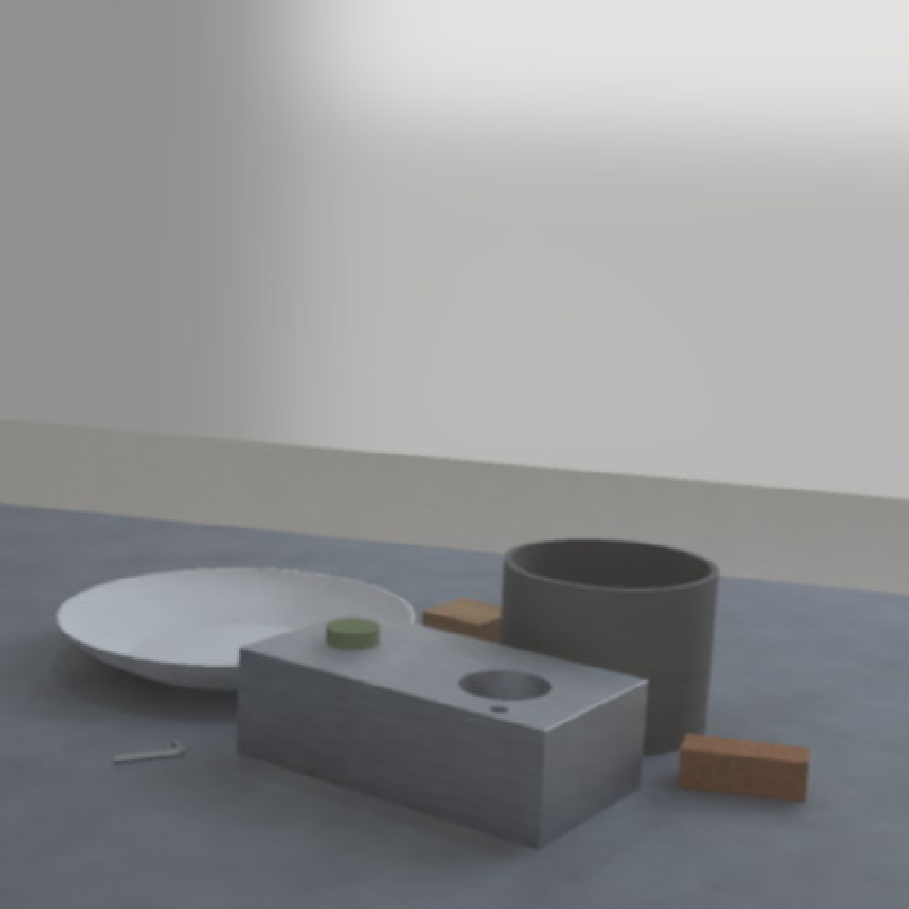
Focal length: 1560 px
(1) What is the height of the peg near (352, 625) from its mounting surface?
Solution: around 0.010 m
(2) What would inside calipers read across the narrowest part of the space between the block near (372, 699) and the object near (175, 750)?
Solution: around 0.029 m
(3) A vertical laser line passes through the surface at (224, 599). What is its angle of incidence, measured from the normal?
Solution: around 31 degrees
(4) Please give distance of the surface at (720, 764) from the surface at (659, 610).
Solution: around 0.098 m
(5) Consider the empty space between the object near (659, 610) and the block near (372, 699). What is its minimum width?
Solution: around 0.019 m
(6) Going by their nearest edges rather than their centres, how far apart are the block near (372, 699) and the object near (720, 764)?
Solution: around 0.022 m
